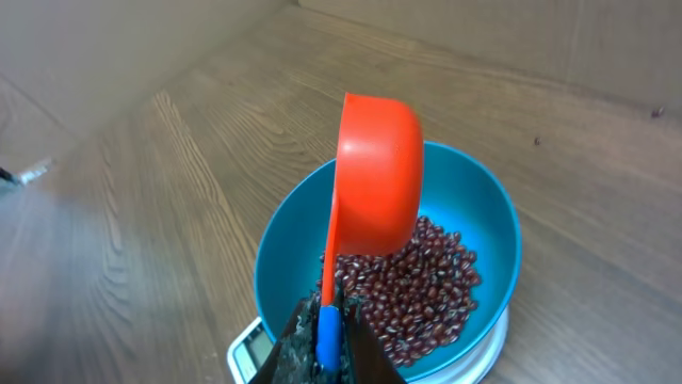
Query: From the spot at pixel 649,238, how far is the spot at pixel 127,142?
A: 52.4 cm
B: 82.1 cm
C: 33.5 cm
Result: B
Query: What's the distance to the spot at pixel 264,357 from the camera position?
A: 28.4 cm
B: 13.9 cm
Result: A
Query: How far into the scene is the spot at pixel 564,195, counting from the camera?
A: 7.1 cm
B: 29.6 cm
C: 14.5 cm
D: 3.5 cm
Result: B
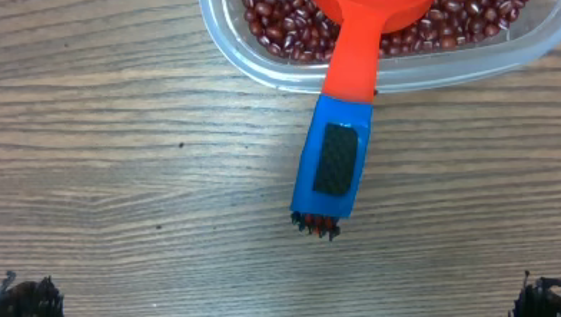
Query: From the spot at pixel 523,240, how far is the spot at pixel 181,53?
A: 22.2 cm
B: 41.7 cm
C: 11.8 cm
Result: A
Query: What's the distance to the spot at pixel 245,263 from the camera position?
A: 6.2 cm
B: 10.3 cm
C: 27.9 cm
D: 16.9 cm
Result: C
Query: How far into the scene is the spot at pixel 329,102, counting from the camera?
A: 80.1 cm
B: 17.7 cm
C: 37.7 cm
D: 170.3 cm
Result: B
